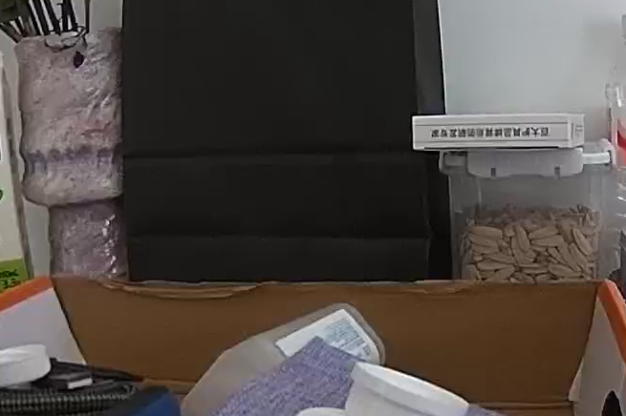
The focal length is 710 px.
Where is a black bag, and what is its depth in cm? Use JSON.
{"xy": [278, 27], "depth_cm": 50.8}
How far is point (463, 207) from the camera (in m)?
0.51
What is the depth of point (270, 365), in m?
0.28
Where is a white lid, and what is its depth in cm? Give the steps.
Location: (421, 397)
Endpoints: (353, 368), (465, 414)
Apparent span = √((465 - 353)² + (414 - 368)²) = 121 px
Actual span ≈ 3.9 cm
Distance = focal length · actual span / apparent span = 710 · 3.9 / 121 = 22.9 cm
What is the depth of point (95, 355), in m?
0.40
